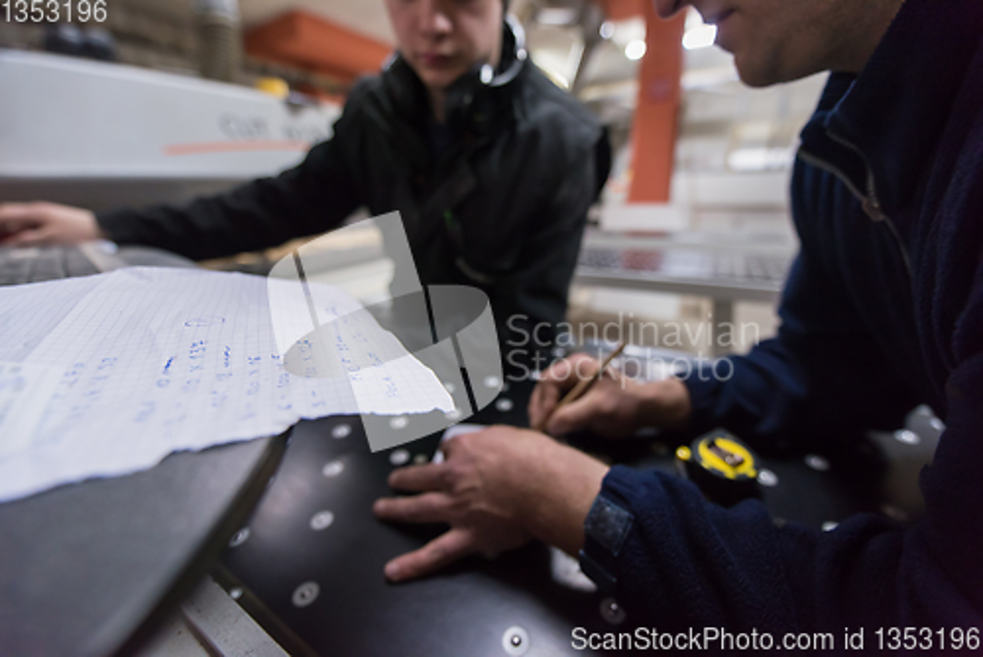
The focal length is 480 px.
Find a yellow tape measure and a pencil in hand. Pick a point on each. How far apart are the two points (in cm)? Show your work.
Yellow tape measure: at (720, 467), depth ~ 41.7 cm
Pencil in hand: at (580, 388), depth ~ 45.6 cm
Offset across the image ~ 12.9 cm
Depth offset = 45.6 - 41.7 = 3.9 cm
Distance = sqrt(offset across the image**2 + depth offset**2) = sqrt(12.9**2 + 3.9**2) = 13.5 cm
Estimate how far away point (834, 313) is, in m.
0.53
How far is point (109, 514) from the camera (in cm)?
20.8
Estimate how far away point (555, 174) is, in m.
0.66
